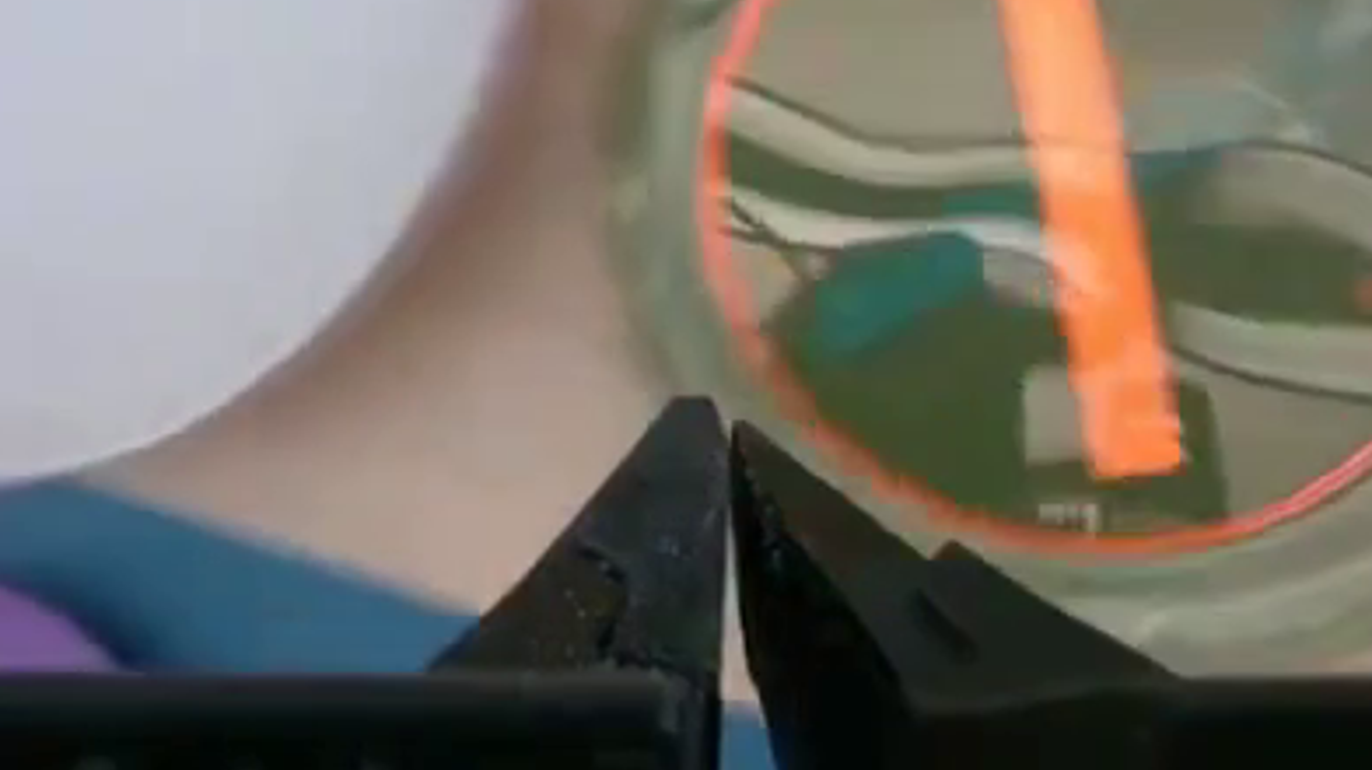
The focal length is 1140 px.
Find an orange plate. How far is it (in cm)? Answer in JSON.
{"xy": [1104, 187], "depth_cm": 17.7}
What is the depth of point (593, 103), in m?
0.198
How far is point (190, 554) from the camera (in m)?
0.373
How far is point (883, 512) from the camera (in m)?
0.180
